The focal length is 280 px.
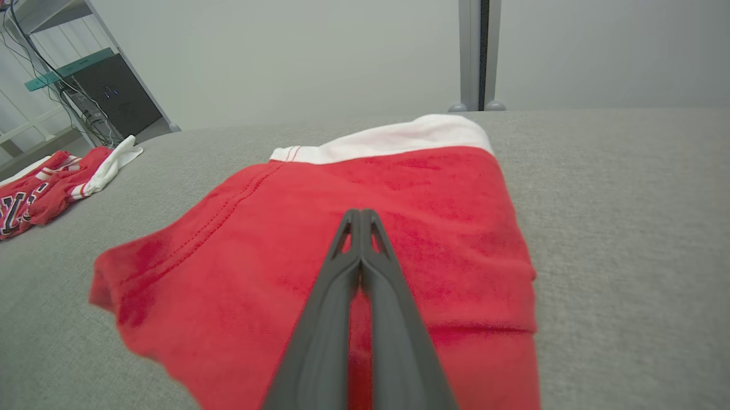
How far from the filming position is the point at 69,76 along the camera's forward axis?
4.497ft

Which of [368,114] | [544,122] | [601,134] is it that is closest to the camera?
[601,134]

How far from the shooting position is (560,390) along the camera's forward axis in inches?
4.02

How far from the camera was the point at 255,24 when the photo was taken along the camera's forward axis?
0.602 metres

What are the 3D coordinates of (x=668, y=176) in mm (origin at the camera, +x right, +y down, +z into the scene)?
(193, -16, 166)

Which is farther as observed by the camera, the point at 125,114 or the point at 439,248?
the point at 125,114

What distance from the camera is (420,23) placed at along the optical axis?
19.24 inches

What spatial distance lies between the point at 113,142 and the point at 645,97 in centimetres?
232.5

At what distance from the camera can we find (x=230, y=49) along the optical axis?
667 mm

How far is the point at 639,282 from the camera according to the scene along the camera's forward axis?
0.404ft

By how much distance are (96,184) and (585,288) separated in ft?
1.688

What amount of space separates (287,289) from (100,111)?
2118mm

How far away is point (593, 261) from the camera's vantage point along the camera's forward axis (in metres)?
0.135

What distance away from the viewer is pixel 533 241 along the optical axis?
15.0cm

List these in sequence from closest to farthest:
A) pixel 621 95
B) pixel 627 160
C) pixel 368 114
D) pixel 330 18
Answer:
pixel 627 160 < pixel 621 95 < pixel 330 18 < pixel 368 114

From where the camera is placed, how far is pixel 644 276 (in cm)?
12.4

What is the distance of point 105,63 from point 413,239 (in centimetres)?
222.9

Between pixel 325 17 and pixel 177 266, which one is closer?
pixel 177 266

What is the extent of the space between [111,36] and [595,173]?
3.810 ft

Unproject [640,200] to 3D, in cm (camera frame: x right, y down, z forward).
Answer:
(16.3, -0.1, 15.7)

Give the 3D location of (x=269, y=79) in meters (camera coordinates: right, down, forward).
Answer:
(-0.234, -0.306, 0.687)

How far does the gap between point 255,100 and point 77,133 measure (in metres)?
2.333
